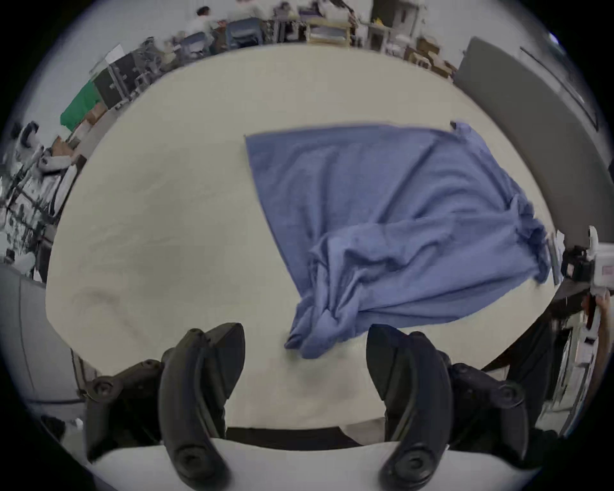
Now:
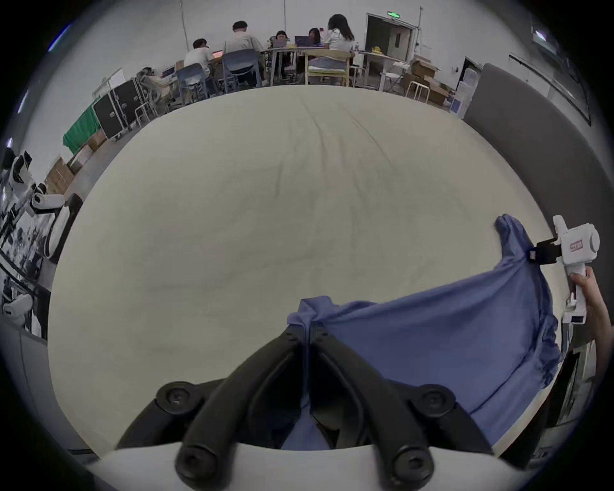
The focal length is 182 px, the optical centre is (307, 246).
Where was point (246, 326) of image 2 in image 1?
[269, 124]
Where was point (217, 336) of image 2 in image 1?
[249, 130]
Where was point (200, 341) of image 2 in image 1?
[235, 134]
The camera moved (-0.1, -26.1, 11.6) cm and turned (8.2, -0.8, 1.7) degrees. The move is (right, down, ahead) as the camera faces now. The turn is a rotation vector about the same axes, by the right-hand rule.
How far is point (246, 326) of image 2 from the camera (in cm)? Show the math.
In image 1: (269, 124)
Lens distortion: too large to triangulate
Estimated depth ≈ 18.2 cm
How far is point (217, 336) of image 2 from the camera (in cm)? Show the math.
In image 1: (249, 130)
Lens distortion: too large to triangulate
Estimated depth ≈ 17.4 cm
